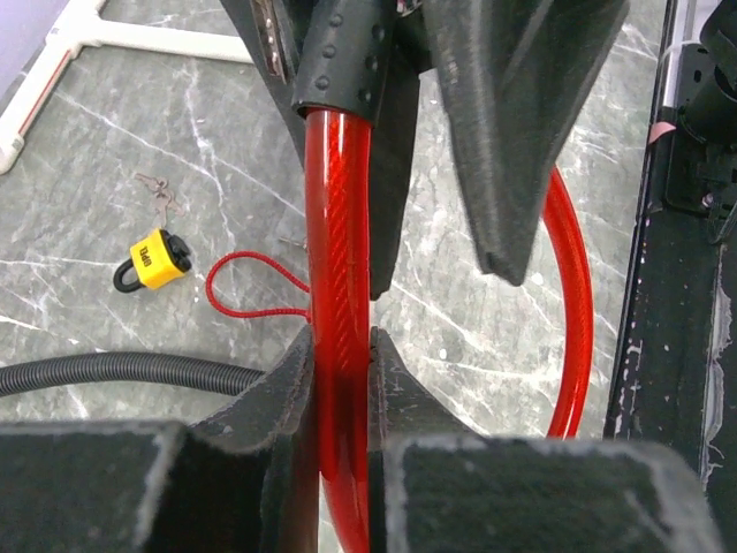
Is point (721, 296) nearer to the camera than point (84, 90), or the other way round? Tell me briefly.
In the depth comparison of point (84, 90) and point (721, 296), the closer one is point (721, 296).
Give me the range from the camera to point (659, 263). (in cm) Tell me briefly.
Looking through the camera, point (659, 263) is about 42.7 centimetres away.
Point (185, 24) — depth? (in cm) Tell me briefly.
From the lens, point (185, 24) is about 60.1 centimetres away.
Nearer to camera: point (541, 99), or point (440, 247)? Tell me briefly.
Depth-wise, of point (541, 99) and point (440, 247), the nearer is point (541, 99).
Distance of point (350, 464) from camera < 20 centimetres? (Y/N)
Y
Point (440, 247) is how far from point (721, 296)? (in cm) Tell me briefly.
As the crow flies, point (721, 296) to point (440, 247) is 23.6 centimetres.
